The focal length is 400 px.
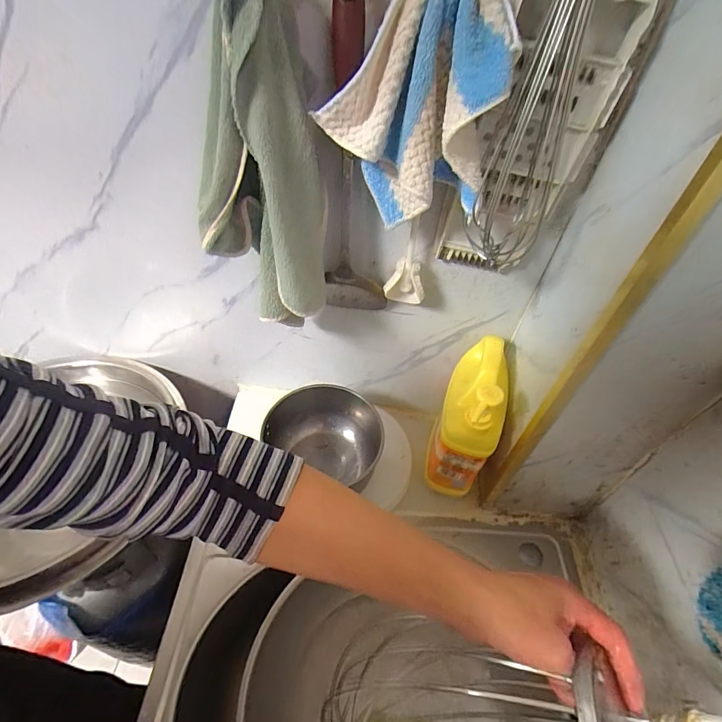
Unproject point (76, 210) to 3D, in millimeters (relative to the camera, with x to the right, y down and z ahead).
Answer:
(-335, -176, 485)

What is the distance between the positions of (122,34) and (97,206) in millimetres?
184

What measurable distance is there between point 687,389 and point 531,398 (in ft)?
0.461

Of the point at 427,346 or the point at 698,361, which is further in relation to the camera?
the point at 427,346

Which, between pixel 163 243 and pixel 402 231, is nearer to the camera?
pixel 402 231

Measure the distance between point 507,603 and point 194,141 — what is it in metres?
0.557

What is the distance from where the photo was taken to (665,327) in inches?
12.57

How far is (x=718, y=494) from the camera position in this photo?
1.175 feet

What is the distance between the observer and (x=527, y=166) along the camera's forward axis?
370 millimetres

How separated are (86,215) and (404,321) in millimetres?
408

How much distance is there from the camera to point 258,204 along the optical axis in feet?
1.336

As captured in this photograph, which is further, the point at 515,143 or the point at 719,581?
the point at 515,143

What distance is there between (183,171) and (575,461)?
60.3 cm

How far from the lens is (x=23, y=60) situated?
388 millimetres

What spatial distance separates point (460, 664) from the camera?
1.666 feet

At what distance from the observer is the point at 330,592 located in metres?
0.585

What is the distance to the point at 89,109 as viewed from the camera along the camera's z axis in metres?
0.413

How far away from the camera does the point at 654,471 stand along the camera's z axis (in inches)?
17.49

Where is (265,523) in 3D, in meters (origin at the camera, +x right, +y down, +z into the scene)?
(-0.066, 0.113, 0.277)

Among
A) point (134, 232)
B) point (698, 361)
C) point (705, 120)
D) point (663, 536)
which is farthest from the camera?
point (134, 232)

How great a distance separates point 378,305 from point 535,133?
250 millimetres

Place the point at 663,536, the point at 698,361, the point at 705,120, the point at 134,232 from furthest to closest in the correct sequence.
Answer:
1. the point at 134,232
2. the point at 663,536
3. the point at 698,361
4. the point at 705,120

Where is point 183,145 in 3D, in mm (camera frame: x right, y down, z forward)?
(-211, -255, 490)
